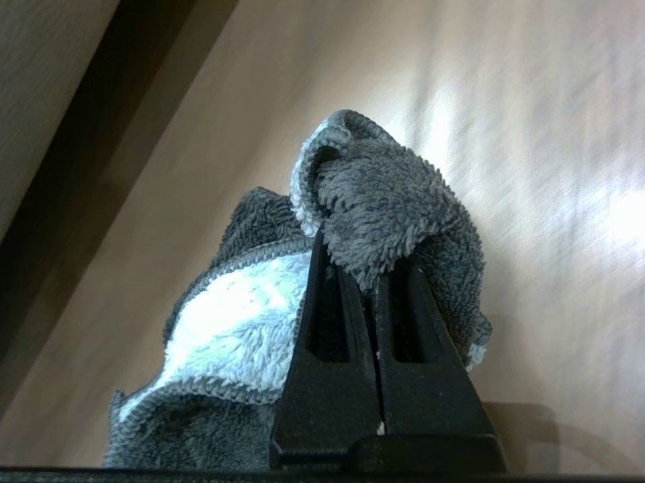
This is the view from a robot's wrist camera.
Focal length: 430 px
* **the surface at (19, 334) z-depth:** 20 centimetres
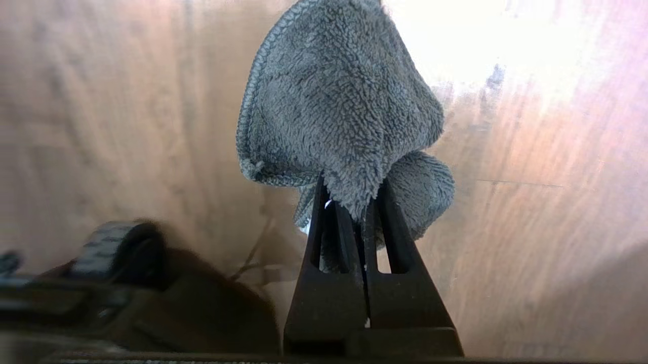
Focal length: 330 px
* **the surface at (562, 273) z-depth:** 53 centimetres
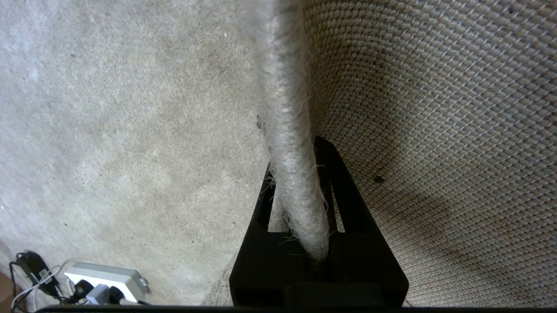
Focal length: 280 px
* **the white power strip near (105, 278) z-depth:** 56 centimetres
